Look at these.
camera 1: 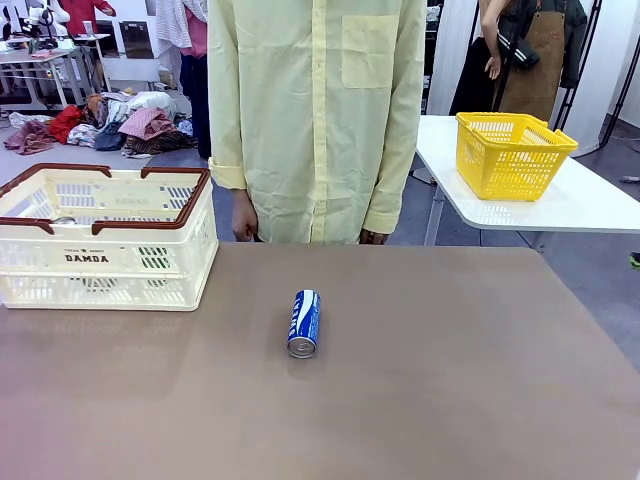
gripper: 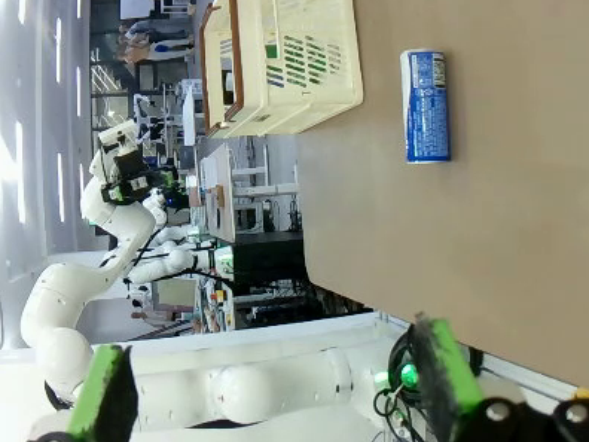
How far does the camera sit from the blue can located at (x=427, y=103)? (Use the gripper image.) 59.4 cm.
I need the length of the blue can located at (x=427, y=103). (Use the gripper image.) 13.2 cm.
